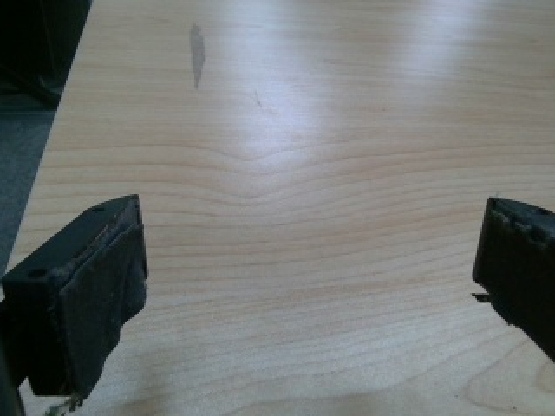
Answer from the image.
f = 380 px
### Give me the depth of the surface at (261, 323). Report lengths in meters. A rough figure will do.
0.13 meters

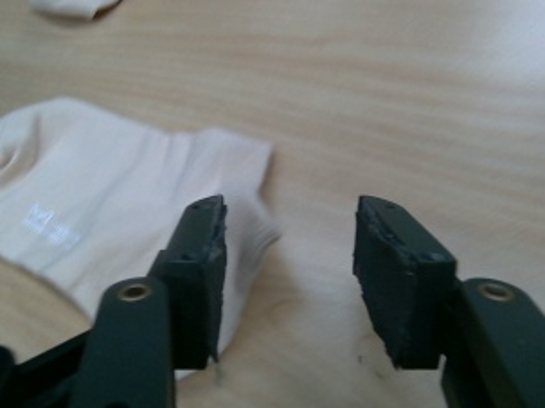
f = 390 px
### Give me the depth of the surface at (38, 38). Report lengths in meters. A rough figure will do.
0.25 meters

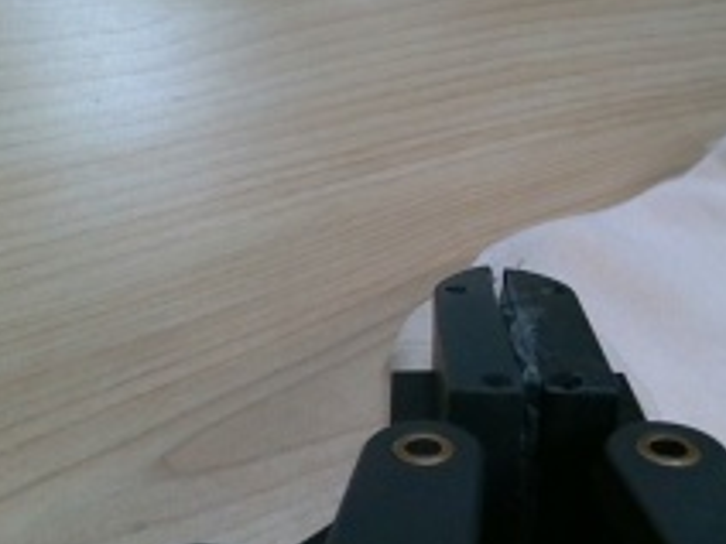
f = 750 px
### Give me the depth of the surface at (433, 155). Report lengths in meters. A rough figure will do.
0.20 meters

